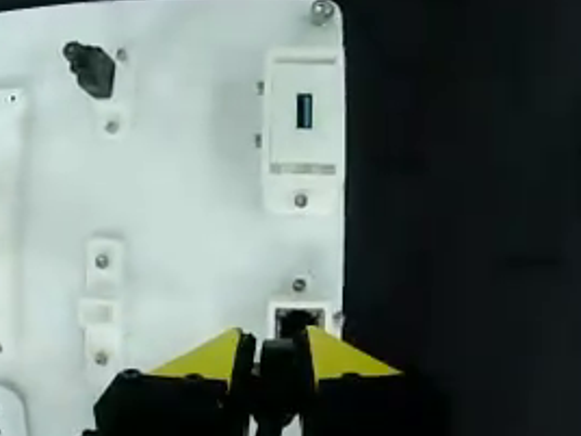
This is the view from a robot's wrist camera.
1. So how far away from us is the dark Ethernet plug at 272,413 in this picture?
92 millimeters.
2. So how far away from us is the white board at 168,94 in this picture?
176 millimeters.
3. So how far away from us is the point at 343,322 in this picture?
181 millimeters.
